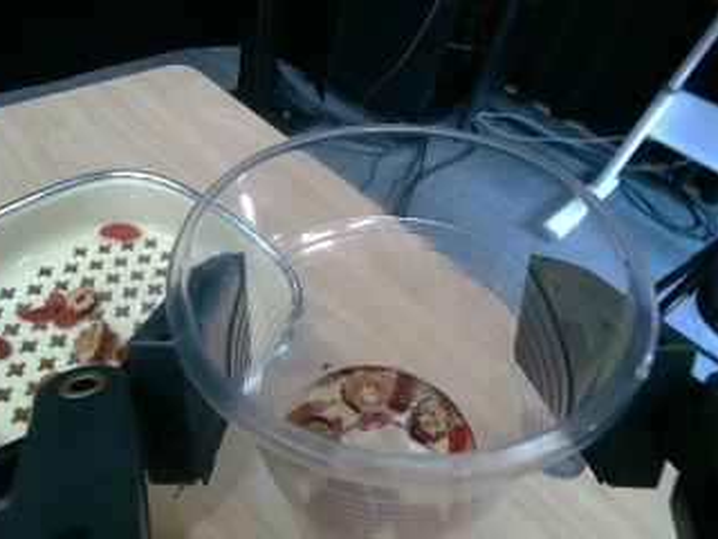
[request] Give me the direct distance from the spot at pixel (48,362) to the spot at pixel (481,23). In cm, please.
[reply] 179.8
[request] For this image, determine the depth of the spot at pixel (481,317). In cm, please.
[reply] 14.6
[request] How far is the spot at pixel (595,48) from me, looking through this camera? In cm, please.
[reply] 180.5
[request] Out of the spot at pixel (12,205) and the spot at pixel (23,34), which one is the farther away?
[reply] spot at pixel (23,34)
